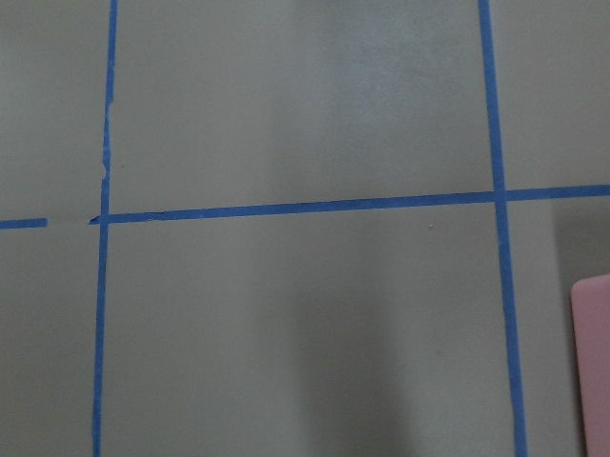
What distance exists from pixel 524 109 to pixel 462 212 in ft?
0.36

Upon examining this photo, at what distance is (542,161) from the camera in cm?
39.5

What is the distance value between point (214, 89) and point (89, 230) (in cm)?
20.5

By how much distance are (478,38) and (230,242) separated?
312 mm

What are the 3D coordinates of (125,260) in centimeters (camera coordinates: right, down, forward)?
(-19.1, 3.5, 46.6)

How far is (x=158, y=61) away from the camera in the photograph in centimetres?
48.7

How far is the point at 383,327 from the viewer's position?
40.6 cm

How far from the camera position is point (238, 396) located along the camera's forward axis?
0.42 meters

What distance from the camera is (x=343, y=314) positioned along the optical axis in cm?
41.4

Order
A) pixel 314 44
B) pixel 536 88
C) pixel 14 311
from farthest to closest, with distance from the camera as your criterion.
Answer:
pixel 14 311 → pixel 314 44 → pixel 536 88

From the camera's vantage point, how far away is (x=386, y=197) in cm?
42.0

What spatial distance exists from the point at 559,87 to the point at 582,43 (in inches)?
1.81

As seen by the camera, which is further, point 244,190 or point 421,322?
point 244,190

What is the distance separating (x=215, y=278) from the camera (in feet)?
1.46

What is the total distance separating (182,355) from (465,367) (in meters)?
0.27

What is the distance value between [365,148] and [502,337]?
0.697 ft

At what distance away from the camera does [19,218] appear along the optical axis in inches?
19.65

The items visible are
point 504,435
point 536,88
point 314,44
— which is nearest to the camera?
point 504,435

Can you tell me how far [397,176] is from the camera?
42.0cm

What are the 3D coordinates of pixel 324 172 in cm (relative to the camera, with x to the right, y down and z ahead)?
(1.8, -5.4, 43.5)

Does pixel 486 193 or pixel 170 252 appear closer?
pixel 486 193

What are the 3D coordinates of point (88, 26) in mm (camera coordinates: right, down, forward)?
(-254, -234, 512)

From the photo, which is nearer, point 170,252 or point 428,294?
point 428,294
